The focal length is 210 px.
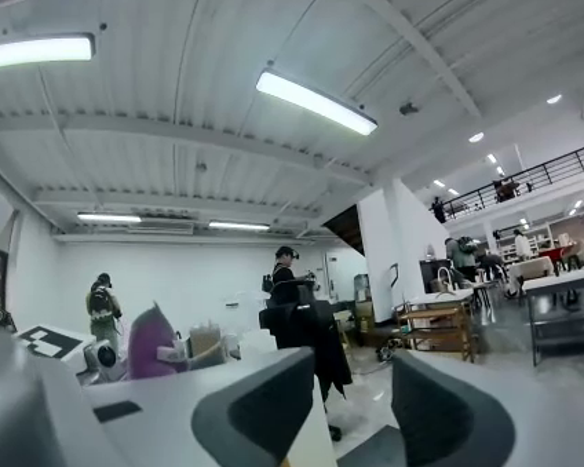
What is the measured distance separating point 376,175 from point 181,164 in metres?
2.98

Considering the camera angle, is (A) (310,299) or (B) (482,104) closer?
(A) (310,299)

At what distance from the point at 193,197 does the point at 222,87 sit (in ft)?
7.86

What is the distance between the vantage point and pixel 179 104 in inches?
77.54

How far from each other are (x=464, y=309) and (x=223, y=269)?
186.87 inches

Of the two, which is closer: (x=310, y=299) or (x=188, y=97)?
(x=310, y=299)

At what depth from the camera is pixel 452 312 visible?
1.44 meters

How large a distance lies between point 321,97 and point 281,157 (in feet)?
3.82

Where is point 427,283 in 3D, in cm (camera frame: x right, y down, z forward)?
(207.5, 77.2, 270.2)

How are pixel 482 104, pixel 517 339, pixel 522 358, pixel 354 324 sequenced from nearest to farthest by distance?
pixel 522 358 < pixel 517 339 < pixel 482 104 < pixel 354 324

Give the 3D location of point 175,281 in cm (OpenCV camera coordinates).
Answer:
(-265.5, 102.5, 458.7)

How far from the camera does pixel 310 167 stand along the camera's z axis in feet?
9.52

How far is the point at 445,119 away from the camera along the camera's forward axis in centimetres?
204.2

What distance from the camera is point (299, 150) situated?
112.80 inches

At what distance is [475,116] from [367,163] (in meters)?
1.75

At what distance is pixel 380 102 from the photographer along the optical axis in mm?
1984

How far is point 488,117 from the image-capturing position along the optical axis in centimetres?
160.3

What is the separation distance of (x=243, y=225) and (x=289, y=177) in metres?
1.45

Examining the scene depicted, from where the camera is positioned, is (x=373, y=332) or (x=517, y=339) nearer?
(x=517, y=339)

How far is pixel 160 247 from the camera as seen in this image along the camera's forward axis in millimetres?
4687

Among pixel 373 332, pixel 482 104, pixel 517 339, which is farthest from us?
pixel 373 332

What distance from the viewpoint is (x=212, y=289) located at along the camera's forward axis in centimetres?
472.8

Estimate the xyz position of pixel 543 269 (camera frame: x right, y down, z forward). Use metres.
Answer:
(3.450, 0.454, 1.530)
